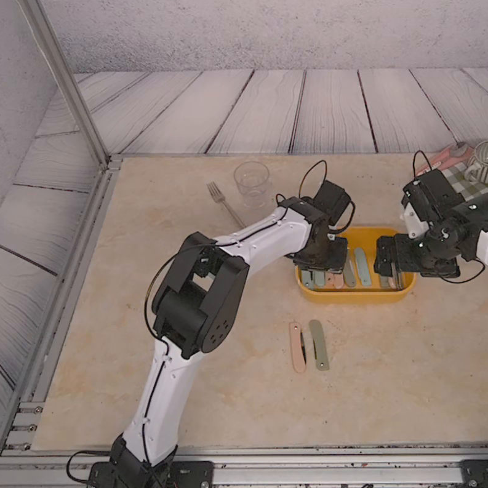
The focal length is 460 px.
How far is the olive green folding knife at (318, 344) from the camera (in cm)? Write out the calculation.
Physical size ≈ 9.8 cm
Edges: (313, 319), (324, 369)
Apparent size = √((324 - 313)² + (369 - 319)²) = 51 px
Distance from the camera = focal length · physical size / apparent size = 460 · 9.8 / 51 = 88.4 cm
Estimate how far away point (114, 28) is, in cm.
100.1
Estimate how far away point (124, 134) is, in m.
1.221
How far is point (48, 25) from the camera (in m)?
0.976
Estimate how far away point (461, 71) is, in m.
1.087
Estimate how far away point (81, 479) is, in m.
0.745
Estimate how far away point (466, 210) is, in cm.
60.9
